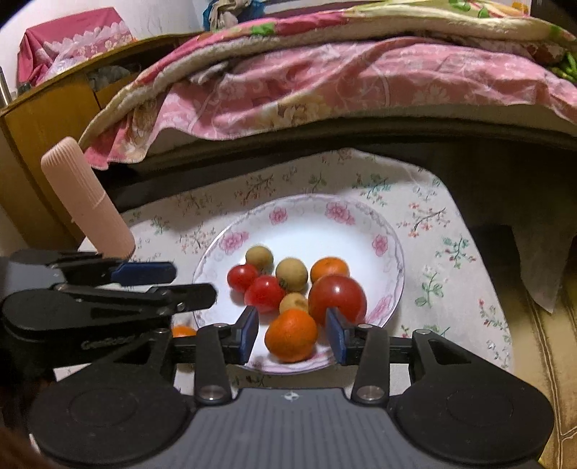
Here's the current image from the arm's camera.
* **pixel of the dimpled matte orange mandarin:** (291, 335)
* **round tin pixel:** No round tin in this image
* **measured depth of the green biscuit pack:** Green biscuit pack not found
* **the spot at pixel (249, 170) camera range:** 35.5 centimeters
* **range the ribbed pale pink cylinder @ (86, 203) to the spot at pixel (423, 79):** 43.8 centimeters
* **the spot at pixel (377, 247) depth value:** 23.2 centimeters
